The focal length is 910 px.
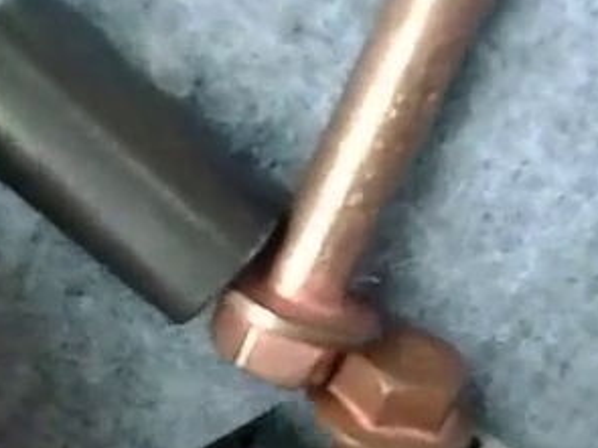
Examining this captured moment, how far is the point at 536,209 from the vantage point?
107 millimetres

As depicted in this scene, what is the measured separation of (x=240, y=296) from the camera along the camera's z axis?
9.8 cm

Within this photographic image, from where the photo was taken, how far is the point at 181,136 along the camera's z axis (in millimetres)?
96

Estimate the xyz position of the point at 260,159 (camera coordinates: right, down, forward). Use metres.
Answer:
(-0.004, -0.007, 0.106)

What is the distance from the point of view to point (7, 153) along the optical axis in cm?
9.1

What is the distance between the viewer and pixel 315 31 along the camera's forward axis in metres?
0.101

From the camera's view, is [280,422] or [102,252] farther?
[280,422]

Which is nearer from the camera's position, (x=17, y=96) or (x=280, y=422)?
(x=17, y=96)

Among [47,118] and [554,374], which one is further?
[554,374]

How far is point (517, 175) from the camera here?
0.106 meters

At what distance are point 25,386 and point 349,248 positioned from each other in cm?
4.9

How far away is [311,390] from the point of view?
0.355ft

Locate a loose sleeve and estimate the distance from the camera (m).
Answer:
(96, 151), 0.092 m

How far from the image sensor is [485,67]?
102mm

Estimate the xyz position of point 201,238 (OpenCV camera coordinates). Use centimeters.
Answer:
(-1.0, 0.1, 9.4)

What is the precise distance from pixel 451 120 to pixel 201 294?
34 millimetres
